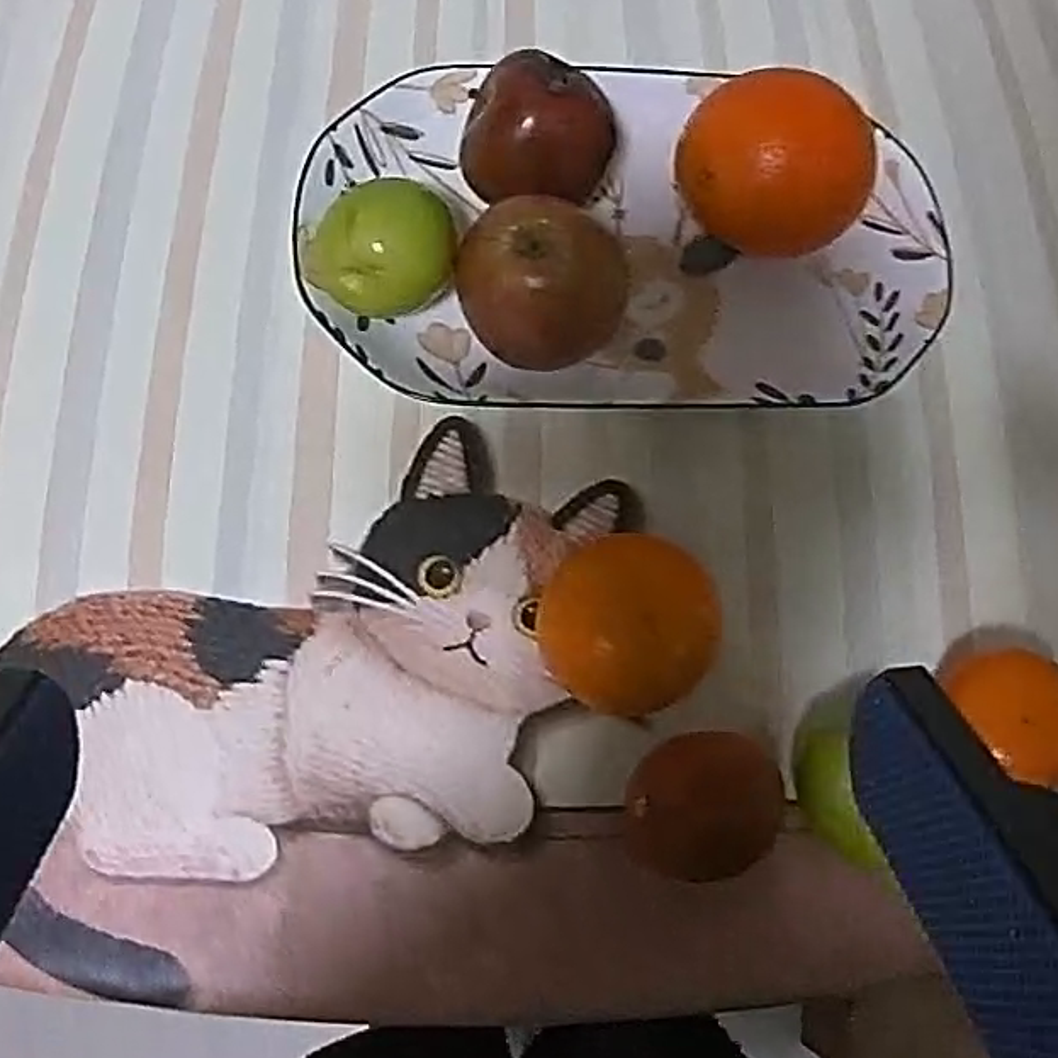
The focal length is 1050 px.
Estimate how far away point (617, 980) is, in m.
0.34
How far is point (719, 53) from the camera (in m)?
0.49
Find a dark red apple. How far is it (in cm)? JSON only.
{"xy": [539, 275], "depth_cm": 36.7}
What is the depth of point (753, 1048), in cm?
97.8
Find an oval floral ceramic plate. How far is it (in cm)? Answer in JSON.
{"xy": [822, 328], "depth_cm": 42.2}
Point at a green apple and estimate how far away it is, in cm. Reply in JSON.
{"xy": [379, 252], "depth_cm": 37.9}
